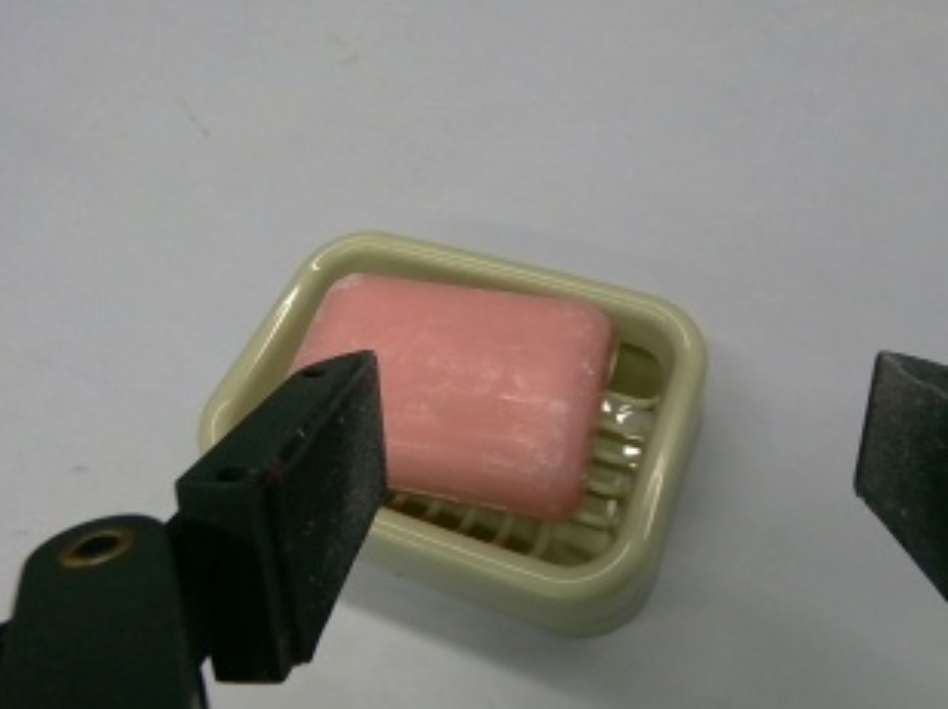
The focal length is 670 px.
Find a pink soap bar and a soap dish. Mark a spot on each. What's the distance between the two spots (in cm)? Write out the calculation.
Pink soap bar: pixel (492, 357), depth ~ 15.9 cm
Soap dish: pixel (566, 575), depth ~ 14.5 cm
Difference in the image plane ~ 5.1 cm
Depth difference = 15.9 - 14.5 = 1.4 cm
Distance = sqrt(difference in the image plane**2 + depth difference**2) = sqrt(5.1**2 + 1.4**2) = 5.3 cm
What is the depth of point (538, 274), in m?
0.19
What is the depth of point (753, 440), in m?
0.19
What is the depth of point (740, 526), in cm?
17.9
